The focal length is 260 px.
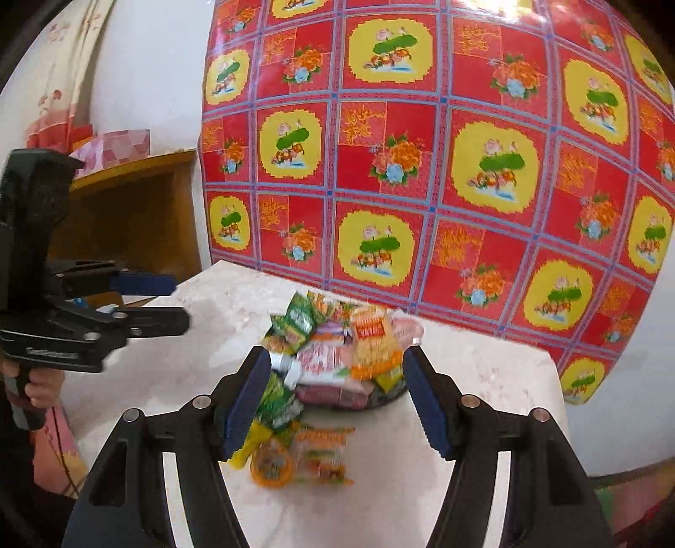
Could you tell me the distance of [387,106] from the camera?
0.274 m

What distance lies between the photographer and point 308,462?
16.0 centimetres

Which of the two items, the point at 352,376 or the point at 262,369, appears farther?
the point at 352,376

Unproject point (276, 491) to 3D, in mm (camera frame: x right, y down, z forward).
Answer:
(-47, 162, 148)

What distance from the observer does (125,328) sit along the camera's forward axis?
105mm

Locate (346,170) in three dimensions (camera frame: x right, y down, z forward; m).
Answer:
(0.011, -0.157, 0.338)

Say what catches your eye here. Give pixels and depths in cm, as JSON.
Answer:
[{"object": "wooden shelf", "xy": [135, 206], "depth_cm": 50.8}]

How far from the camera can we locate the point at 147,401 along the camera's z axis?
0.645 ft

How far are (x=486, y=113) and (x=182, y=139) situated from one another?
1.890 feet

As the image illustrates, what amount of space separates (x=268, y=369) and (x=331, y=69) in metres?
0.377

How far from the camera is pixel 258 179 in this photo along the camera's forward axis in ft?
1.325

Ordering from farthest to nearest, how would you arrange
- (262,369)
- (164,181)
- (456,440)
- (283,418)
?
1. (164,181)
2. (283,418)
3. (262,369)
4. (456,440)

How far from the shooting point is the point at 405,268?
367 mm

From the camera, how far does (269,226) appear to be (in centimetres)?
43.7

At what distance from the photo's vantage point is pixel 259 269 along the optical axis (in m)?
0.492

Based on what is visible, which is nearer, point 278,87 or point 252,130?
point 278,87

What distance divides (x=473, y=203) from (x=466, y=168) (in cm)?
4.6

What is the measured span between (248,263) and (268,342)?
0.898 ft
